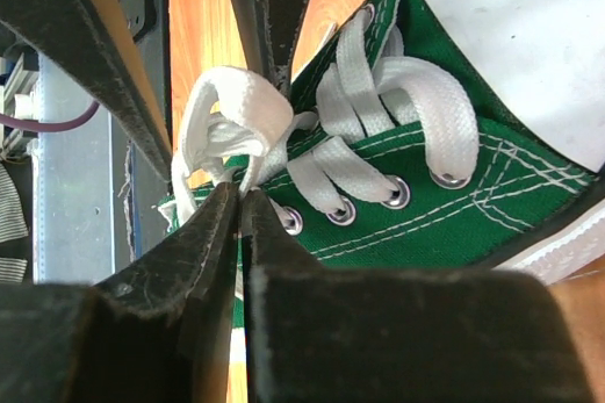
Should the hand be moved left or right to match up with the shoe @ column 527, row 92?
right

